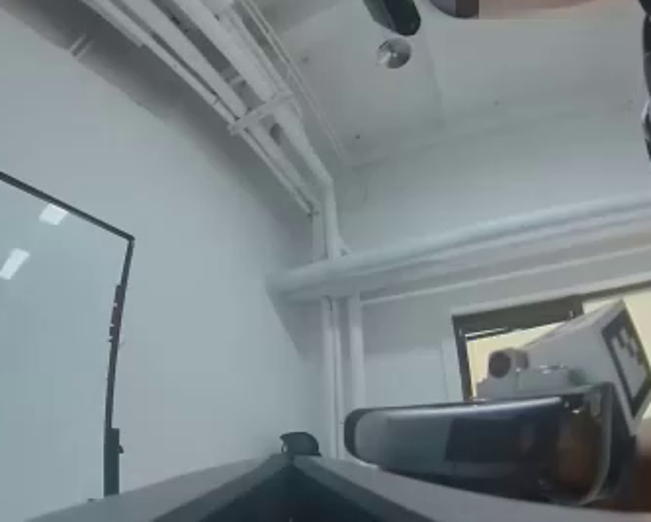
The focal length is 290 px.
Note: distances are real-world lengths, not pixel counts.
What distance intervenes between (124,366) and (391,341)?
1.766 m

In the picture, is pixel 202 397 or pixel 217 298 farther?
pixel 217 298

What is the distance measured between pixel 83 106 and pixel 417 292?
7.743 ft

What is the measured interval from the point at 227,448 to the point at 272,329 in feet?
3.007

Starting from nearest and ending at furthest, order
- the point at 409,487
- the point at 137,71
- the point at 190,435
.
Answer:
the point at 409,487 → the point at 190,435 → the point at 137,71

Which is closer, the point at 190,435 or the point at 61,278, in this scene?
the point at 61,278

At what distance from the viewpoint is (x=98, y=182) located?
1110 millimetres

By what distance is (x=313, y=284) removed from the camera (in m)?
2.095

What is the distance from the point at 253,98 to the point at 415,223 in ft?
4.705

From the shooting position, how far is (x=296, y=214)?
2808 mm

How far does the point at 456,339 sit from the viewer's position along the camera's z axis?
6.590 ft

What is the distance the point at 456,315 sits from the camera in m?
2.090

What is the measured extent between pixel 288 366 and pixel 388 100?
91.60 inches

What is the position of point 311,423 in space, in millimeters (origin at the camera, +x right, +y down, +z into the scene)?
(-88, 1277, 2100)

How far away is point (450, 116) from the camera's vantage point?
2.490 m

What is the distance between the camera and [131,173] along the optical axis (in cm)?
130.1

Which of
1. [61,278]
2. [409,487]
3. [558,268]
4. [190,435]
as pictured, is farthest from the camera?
[558,268]

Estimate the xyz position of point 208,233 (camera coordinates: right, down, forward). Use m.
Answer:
(-0.710, -0.182, 1.726)

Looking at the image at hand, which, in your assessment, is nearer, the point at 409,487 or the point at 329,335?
the point at 409,487

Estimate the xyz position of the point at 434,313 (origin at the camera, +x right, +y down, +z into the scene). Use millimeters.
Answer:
(815, 373, 2119)

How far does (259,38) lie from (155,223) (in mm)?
1384

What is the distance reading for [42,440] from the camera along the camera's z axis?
16.92 inches

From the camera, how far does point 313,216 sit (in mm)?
2560
